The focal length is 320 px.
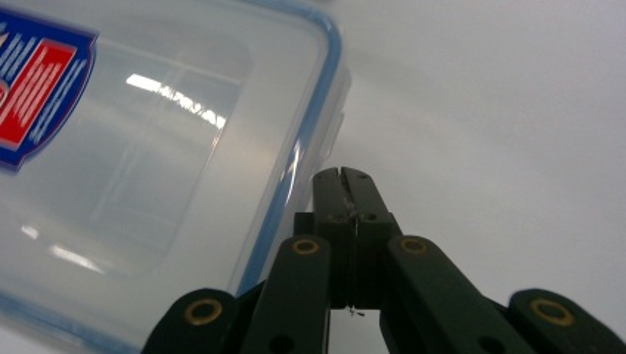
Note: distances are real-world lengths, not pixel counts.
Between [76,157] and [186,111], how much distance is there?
0.063 metres

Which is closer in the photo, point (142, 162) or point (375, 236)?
point (375, 236)

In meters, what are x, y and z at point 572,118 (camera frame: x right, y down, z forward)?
(0.145, -0.032, 0.177)

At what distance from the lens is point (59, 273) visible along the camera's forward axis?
158mm

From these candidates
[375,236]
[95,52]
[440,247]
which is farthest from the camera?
[95,52]

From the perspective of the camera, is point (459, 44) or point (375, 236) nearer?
point (375, 236)

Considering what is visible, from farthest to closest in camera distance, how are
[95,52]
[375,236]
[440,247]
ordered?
1. [95,52]
2. [440,247]
3. [375,236]

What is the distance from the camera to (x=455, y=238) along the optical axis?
16.2cm

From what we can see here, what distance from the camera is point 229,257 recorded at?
0.157 meters

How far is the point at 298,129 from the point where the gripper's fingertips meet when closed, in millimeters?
69

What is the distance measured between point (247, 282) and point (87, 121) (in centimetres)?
12.7

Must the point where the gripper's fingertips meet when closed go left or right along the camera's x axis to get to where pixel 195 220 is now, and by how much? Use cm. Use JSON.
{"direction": "left", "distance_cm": 6.8}

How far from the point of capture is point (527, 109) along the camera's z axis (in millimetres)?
179

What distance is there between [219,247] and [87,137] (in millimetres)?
96

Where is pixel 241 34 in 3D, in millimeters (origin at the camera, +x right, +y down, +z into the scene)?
(-42, -84, 189)

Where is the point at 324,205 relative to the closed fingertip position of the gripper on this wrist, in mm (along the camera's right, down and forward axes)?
(-6, 1, -24)

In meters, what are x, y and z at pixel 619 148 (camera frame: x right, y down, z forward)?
(0.166, -0.015, 0.173)

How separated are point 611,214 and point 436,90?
110mm

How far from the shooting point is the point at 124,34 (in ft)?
0.626

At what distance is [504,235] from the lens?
0.162 m

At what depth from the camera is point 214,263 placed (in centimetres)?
15.7

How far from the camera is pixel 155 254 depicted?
16.0 cm

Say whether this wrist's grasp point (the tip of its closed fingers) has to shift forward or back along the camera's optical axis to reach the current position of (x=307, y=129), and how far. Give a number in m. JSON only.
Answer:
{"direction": "forward", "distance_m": 0.059}

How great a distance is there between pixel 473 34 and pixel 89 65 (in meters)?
0.227

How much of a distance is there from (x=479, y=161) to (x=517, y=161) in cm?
2.1

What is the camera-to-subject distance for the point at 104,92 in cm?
18.2

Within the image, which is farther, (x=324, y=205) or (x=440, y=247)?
(x=440, y=247)
